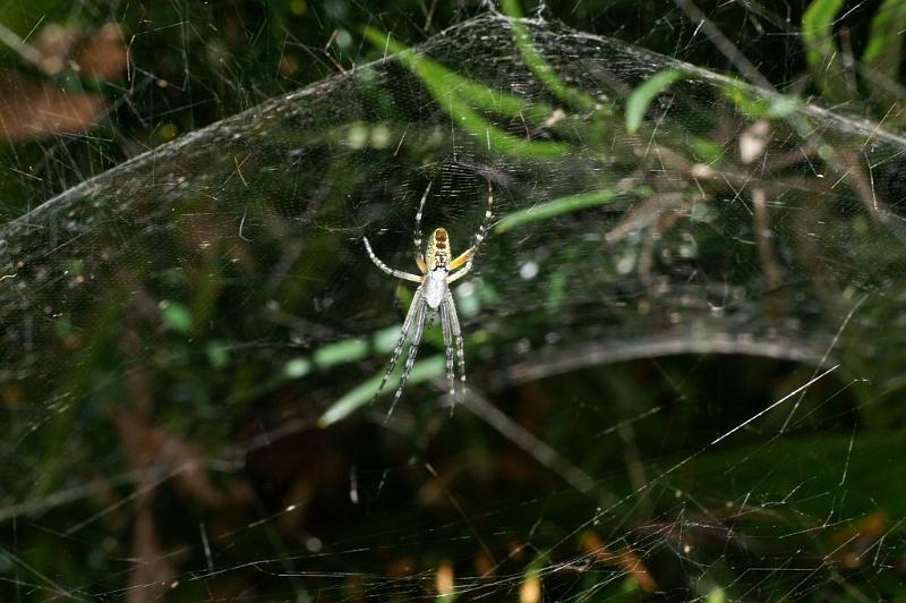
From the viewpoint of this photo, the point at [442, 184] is twenty-one centimetres away.
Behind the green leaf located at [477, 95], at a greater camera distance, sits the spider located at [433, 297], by five centimetres.
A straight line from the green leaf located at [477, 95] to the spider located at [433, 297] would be six centimetres long.
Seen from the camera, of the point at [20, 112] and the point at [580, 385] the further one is the point at [580, 385].
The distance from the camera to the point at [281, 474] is thirty-one centimetres.
